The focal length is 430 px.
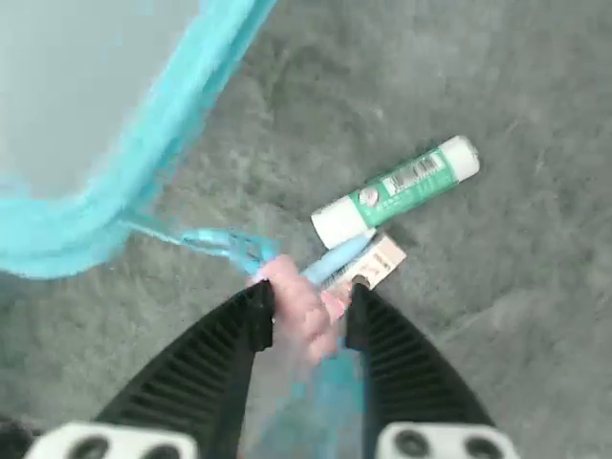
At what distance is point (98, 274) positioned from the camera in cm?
23.4

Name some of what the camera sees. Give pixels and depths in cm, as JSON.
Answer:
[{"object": "small beige eraser", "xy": [377, 259], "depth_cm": 22.1}]

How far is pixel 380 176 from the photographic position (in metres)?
0.220

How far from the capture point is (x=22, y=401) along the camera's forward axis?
257 mm

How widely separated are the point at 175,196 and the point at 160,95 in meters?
0.050

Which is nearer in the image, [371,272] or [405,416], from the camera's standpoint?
[405,416]

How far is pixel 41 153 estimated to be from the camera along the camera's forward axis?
21.6cm

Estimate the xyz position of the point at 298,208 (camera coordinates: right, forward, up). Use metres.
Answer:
(-0.008, 0.224, 0.011)

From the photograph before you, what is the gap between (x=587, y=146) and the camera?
218 mm

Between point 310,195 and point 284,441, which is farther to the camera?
point 284,441

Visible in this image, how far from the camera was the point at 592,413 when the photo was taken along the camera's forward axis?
0.261 m

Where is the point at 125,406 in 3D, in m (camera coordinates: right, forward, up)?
(-0.036, 0.083, -0.034)

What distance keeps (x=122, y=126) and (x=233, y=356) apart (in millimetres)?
157

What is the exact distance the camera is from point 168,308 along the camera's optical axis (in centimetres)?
23.9

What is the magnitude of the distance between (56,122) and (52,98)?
0.037ft

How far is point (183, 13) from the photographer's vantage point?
20.0 centimetres

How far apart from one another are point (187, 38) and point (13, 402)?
0.234m
